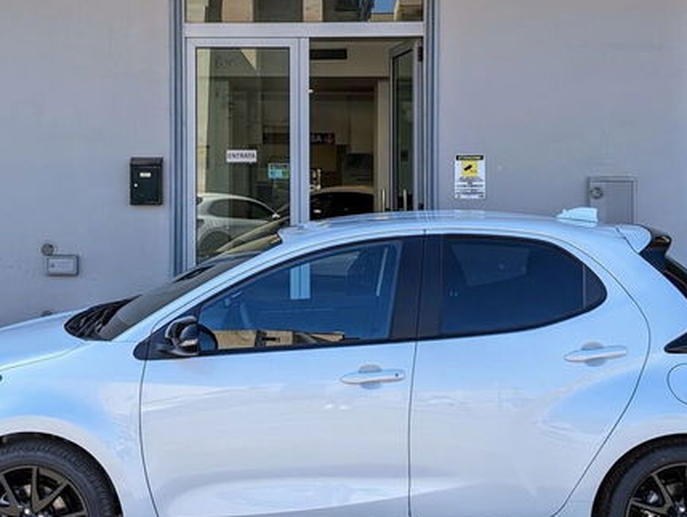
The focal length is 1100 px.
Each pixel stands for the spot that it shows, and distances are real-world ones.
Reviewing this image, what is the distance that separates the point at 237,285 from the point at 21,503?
4.19 ft

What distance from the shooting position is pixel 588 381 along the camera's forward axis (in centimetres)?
467

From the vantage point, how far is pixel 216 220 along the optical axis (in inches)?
320

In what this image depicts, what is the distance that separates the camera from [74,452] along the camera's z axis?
4.65 metres

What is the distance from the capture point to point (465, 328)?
4.74 meters

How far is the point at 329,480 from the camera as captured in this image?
4637 mm

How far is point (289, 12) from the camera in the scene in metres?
8.10

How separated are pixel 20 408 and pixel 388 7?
182 inches

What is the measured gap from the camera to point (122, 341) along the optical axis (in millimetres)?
4715

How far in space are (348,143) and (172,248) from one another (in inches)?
61.3

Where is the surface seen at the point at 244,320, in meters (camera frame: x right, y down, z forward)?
(-0.43, 0.26, 4.76)

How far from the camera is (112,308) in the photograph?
533 centimetres

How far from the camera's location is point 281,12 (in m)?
8.10

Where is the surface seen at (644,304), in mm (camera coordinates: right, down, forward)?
(1289, 193, 4790)

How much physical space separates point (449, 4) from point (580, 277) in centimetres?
351

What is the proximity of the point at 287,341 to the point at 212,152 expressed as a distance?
3.66 meters

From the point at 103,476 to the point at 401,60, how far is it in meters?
4.56

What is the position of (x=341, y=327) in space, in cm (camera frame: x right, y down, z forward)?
(-1, 29, 474)
